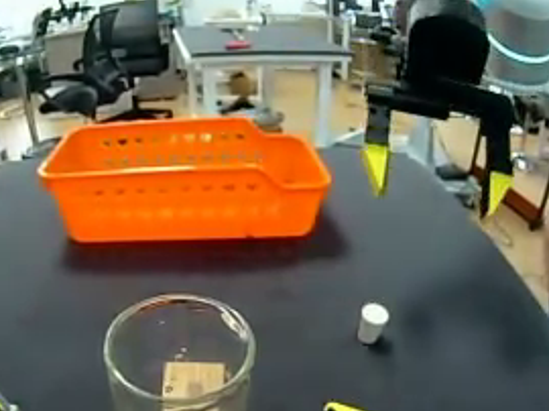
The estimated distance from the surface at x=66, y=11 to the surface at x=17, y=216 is 160 inches.
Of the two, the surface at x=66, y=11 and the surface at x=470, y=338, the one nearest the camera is the surface at x=470, y=338.
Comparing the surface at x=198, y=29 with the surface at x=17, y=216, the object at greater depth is the surface at x=198, y=29.
